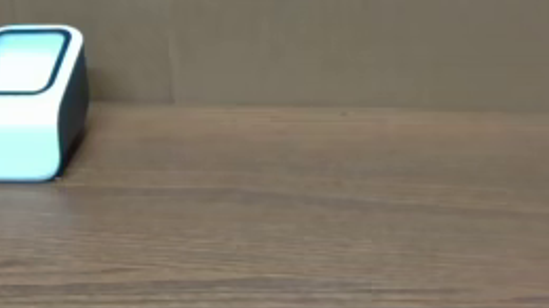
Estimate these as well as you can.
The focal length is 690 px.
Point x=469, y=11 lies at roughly 58.5 cm from the camera.
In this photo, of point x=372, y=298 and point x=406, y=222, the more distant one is point x=406, y=222.
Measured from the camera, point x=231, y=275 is 41.5 cm away.
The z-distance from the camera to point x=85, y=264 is 42.6 cm.
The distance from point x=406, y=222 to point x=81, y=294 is 21.6 cm.
